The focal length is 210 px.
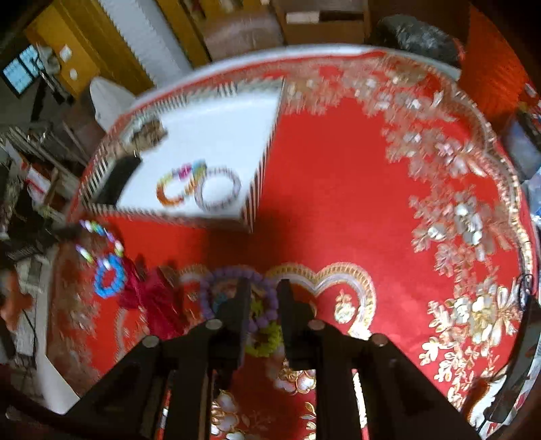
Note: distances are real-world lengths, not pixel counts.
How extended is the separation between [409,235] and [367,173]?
0.253ft

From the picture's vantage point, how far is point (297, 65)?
0.316 meters

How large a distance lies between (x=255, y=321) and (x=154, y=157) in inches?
11.28

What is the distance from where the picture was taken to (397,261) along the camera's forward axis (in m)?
0.150

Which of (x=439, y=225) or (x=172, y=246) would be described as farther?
(x=172, y=246)

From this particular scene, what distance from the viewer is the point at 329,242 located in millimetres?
173

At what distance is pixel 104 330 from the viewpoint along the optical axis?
0.639ft

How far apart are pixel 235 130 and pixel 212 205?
119 millimetres

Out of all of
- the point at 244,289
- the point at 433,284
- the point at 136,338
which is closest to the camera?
the point at 244,289

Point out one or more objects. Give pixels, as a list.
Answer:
- fuzzy purple pom-pom ring [237,291]
- yellow-green fuzzy ring [267,338]

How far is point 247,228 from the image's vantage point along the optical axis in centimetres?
18.3

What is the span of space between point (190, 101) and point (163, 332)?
353 millimetres

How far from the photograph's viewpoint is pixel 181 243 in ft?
0.693

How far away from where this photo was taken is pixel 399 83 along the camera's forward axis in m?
0.237

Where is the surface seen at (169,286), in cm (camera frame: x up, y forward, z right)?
(-4.9, 16.6, -8.2)

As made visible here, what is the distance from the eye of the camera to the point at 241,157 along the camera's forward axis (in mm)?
234

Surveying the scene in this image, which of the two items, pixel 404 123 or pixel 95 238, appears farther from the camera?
pixel 95 238

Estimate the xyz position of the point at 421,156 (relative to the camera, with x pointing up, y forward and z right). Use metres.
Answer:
(0.089, 0.179, 0.189)
